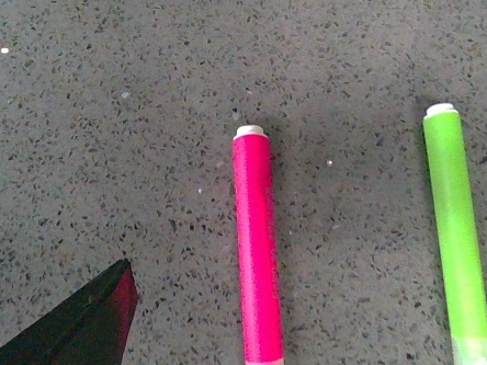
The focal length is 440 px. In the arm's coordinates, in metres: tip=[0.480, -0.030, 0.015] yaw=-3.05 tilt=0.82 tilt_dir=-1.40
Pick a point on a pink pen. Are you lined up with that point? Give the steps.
Pink pen: at (256, 247)
Spot straight below the gripper: (305, 288)
Gap right in the picture ≈ -0.020 m
Gap up in the picture ≈ 0.016 m
Picture right, in the arm's axes = (cos(yaw), sin(yaw)) = (cos(-3.05), sin(-3.05)) = (-0.996, -0.091)
Picture up, in the arm's axes = (-sin(yaw), cos(yaw)) = (0.091, -0.996)
Move = gap right × picture right + gap up × picture up = -0.020 × (-0.996, -0.091) + 0.016 × (0.091, -0.996) = (0.021, -0.014) m
New position = tip + move = (0.480, -0.030) + (0.021, -0.014) = (0.501, -0.044) m
Distance to move = √(0.021² + (-0.014)²) = 0.025 m
Lined up (within 0.02 m)? 0.025 ≥ 0.02, so no
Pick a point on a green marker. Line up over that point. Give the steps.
Green marker: at (473, 351)
Spot straight below the gripper: (305, 288)
Gap right in the picture ≈ 0.064 m
Gap up in the picture ≈ -0.022 m
Picture right, in the arm's axes = (cos(yaw), sin(yaw)) = (cos(-3.05), sin(-3.05)) = (-0.996, -0.091)
Picture up, in the arm's axes = (-sin(yaw), cos(yaw)) = (0.091, -0.996)
Move = gap right × picture right + gap up × picture up = 0.064 × (-0.996, -0.091) + (-0.022) × (0.091, -0.996) = (-0.066, 0.016) m
New position = tip + move = (0.480, -0.030) + (-0.066, 0.016) = (0.414, -0.014) m
Distance to move = √((-0.066)² + 0.016²) = 0.068 m
Lined up before the move (within 0.02 m)? 0.068 ≥ 0.02, so no
